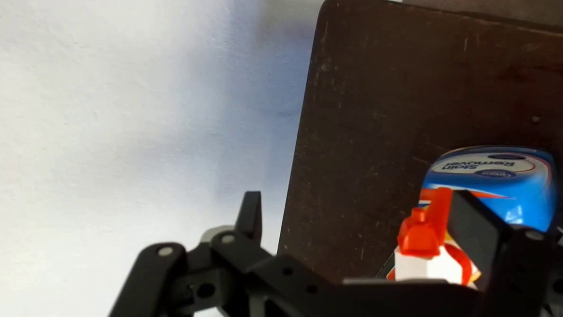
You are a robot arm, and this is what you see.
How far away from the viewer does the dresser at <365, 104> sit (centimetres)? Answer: 48
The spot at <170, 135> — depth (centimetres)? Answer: 72
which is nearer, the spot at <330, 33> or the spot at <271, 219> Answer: spot at <330, 33>
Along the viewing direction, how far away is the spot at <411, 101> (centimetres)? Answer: 44
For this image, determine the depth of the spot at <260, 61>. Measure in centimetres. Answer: 83
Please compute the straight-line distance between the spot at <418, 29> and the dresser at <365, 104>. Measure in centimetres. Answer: 12
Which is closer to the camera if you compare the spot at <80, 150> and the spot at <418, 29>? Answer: spot at <418, 29>
